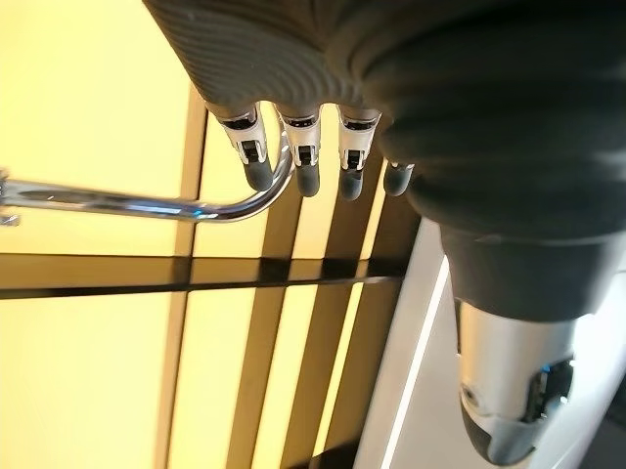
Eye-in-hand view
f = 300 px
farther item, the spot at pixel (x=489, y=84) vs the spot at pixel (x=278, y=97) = spot at pixel (x=278, y=97)
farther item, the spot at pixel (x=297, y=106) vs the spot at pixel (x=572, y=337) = spot at pixel (x=297, y=106)
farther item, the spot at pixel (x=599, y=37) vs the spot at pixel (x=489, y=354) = spot at pixel (x=489, y=354)
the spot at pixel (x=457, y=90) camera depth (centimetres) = 5.1
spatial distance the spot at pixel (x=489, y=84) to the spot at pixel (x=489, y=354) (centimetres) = 5.9
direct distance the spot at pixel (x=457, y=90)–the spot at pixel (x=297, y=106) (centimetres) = 5.8
